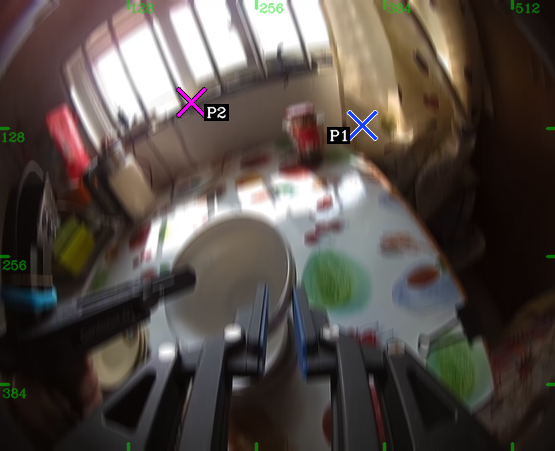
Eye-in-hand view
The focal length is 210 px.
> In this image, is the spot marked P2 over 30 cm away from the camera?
Yes.
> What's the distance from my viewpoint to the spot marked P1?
50.6 cm.
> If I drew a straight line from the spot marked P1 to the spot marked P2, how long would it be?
53.7 cm.
